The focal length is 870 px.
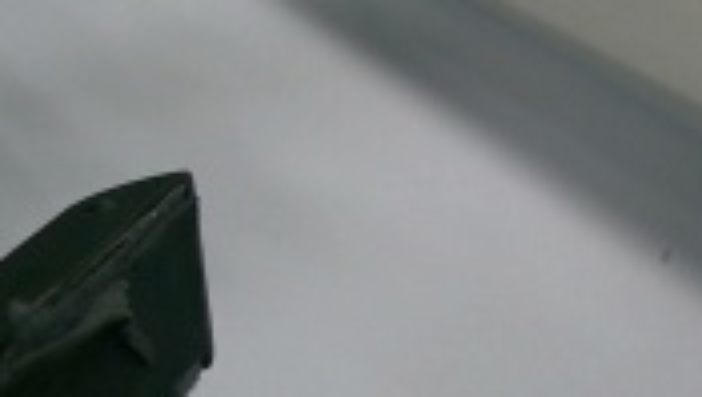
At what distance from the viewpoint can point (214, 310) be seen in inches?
10.58

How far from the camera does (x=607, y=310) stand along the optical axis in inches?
9.09

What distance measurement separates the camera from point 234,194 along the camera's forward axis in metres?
0.30

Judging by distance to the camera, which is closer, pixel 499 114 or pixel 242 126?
pixel 499 114

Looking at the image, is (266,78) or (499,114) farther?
(266,78)

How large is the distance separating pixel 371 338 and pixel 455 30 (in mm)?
133

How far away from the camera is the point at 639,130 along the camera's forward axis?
0.27 meters

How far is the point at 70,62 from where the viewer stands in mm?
369

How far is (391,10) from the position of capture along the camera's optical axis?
0.34 m

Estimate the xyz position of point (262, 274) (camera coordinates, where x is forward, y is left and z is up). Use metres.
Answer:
(0.273, 0.025, -0.023)

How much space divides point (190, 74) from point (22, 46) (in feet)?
0.28

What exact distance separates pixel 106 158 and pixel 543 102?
154 millimetres

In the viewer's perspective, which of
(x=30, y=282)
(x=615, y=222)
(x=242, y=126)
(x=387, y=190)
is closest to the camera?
(x=30, y=282)

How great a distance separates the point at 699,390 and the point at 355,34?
191 millimetres

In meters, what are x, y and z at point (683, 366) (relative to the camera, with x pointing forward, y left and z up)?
(0.214, -0.085, -0.044)

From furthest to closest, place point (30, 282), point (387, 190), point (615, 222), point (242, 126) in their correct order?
point (242, 126)
point (387, 190)
point (615, 222)
point (30, 282)

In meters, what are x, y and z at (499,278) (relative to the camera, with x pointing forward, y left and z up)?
(0.248, -0.043, -0.023)

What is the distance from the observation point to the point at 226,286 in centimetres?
27.4

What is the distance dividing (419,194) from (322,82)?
0.230ft

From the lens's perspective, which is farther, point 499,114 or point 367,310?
point 499,114

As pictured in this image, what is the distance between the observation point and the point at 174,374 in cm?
8.8

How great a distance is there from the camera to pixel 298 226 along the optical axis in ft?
0.93

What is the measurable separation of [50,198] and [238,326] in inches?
3.75
